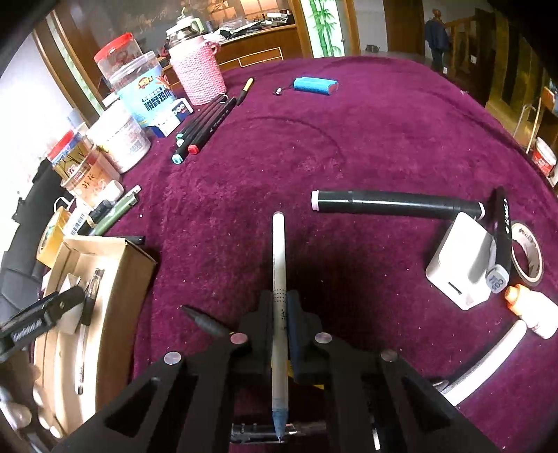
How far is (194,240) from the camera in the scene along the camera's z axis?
0.171 metres

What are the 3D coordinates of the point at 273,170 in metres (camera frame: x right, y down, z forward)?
(-0.001, -0.065, 0.192)

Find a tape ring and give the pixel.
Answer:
[530, 254]

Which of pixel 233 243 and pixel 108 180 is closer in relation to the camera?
pixel 233 243

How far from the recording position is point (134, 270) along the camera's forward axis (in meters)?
0.135

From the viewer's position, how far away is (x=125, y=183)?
26.4cm

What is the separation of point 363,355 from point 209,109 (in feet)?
1.187

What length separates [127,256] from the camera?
12.9 centimetres

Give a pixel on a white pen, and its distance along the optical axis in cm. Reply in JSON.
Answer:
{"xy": [279, 272], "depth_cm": 12.7}

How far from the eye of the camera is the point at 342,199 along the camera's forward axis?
0.466ft

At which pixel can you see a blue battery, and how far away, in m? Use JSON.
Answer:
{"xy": [315, 85], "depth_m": 0.256}

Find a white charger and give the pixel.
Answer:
(460,268)

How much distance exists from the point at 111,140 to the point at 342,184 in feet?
1.091

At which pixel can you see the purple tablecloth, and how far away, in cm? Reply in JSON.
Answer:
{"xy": [314, 146], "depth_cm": 19.8}

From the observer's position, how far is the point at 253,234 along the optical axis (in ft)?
0.526

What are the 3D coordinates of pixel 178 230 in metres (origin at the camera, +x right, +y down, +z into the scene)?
(-0.088, -0.009, 0.181)

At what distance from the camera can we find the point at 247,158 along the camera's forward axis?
0.691ft

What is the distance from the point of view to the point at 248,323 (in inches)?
3.46

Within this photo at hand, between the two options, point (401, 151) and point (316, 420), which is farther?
point (401, 151)

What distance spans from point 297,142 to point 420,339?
0.206 m

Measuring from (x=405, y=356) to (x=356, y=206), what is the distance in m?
0.104

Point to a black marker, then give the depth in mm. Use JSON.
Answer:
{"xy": [393, 205], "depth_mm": 132}

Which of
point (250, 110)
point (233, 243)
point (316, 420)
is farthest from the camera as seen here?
point (250, 110)
